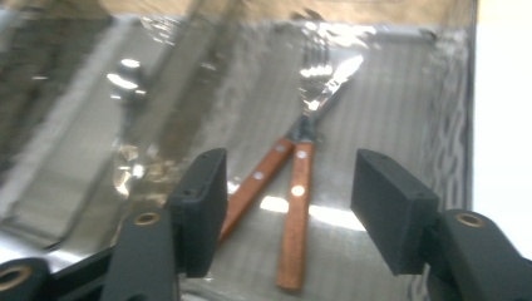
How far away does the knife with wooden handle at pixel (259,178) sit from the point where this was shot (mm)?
206

